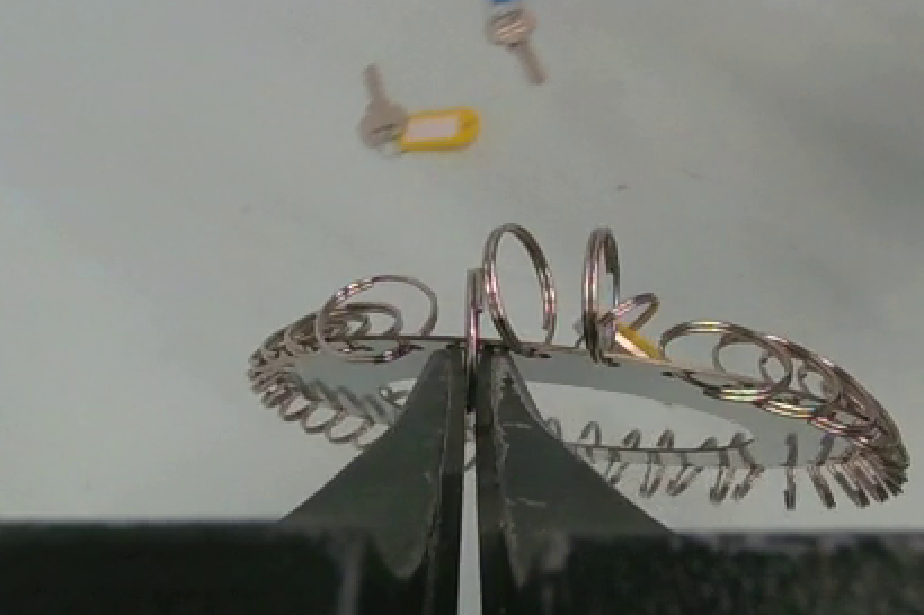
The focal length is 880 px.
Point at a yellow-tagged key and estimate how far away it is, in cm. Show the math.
Position in the image: (445, 129)
Edges: (403, 133), (479, 126)
Size in the image = sqrt((479 - 403)^2 + (133 - 126)^2) = 76 px
Actual size: about 4.2 cm
Depth = focal length * actual size / size in the image = 880 * 4.2 / 76 = 48.6 cm
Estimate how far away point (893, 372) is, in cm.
38.1
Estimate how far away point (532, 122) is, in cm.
46.4
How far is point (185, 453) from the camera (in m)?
0.420
